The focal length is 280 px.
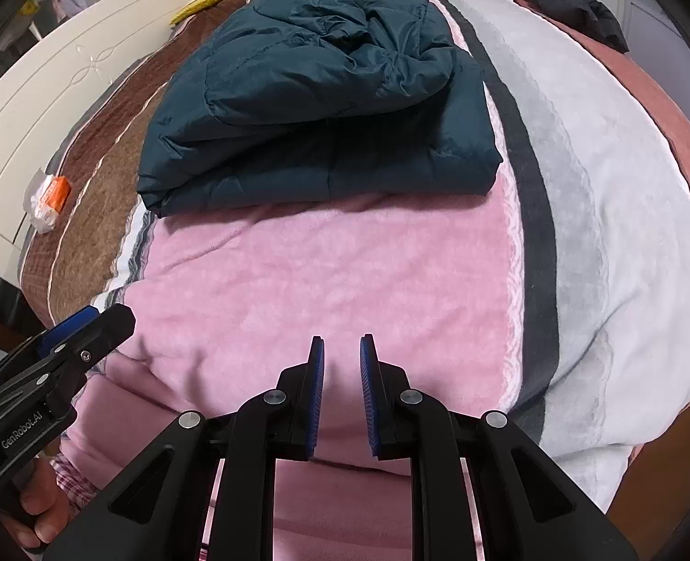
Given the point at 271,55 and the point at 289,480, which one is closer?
the point at 271,55

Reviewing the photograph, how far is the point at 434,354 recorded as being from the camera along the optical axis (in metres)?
0.136

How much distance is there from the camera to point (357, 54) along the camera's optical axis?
106mm

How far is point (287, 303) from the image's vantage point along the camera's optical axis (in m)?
0.160

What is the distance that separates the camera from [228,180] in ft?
0.530

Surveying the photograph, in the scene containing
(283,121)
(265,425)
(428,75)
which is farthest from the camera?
(283,121)

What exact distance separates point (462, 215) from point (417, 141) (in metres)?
0.054

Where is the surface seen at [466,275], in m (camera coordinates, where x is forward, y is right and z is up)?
(0.148, 0.068, 0.003)

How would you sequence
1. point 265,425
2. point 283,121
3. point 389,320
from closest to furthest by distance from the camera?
point 265,425 → point 283,121 → point 389,320

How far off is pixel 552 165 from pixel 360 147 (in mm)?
156

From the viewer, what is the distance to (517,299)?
13.8 centimetres

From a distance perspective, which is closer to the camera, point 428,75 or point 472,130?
point 428,75

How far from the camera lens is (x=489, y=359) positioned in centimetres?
12.9

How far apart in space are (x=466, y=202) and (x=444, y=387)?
111 millimetres

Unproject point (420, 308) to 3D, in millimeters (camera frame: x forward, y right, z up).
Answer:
(147, 40, -15)

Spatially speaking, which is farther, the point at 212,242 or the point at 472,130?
the point at 212,242

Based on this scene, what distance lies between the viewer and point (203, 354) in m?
0.156

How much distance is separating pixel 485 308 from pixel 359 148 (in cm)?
11.3

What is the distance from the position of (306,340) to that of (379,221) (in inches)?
3.22

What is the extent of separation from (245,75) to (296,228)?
10.0 cm

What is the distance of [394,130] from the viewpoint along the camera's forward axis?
0.139m

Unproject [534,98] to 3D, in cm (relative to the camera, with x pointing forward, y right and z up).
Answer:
(18.6, 18.9, 18.1)

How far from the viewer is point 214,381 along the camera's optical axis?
5.88 inches
